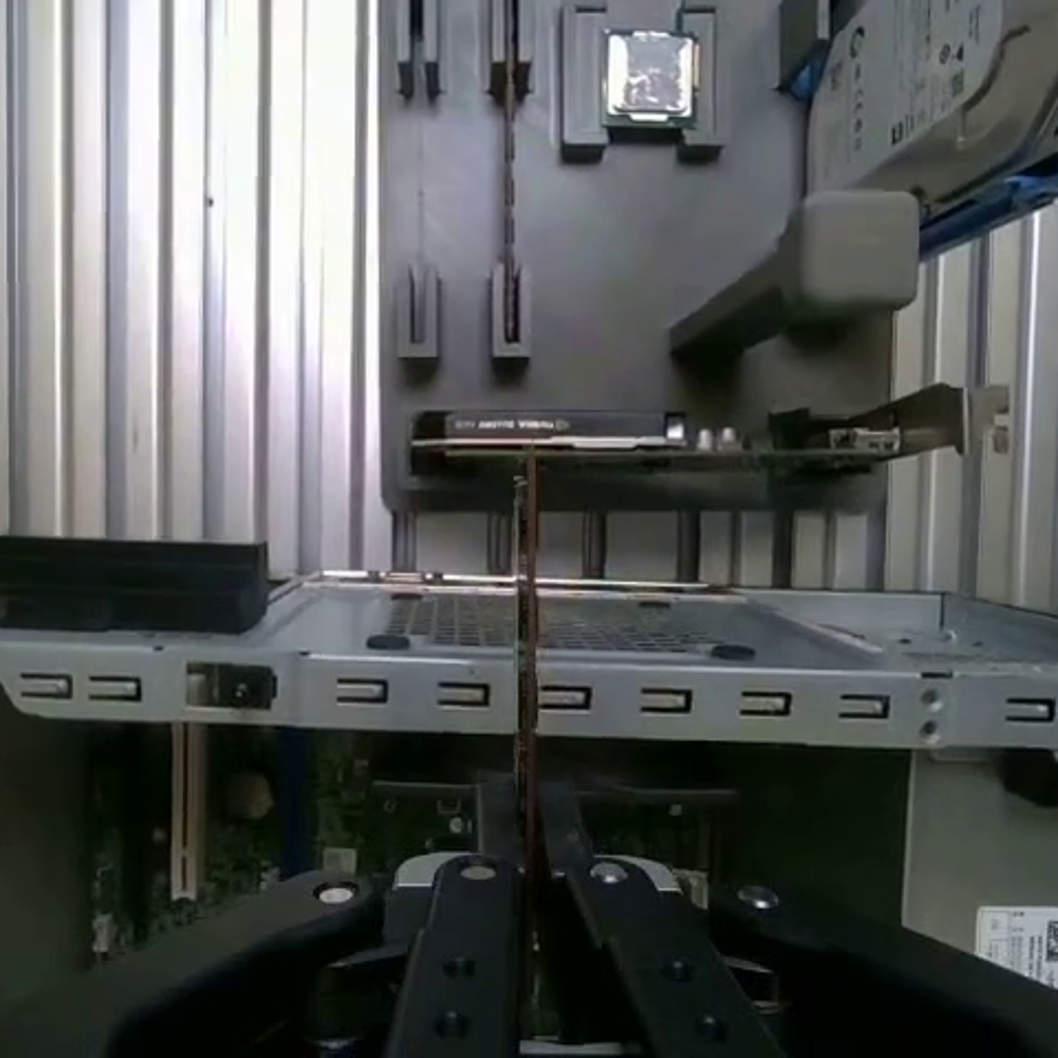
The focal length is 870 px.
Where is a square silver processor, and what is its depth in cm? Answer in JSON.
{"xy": [649, 82], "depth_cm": 33.0}
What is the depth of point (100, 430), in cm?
35.5
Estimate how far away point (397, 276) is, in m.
0.340
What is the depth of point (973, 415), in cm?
23.3
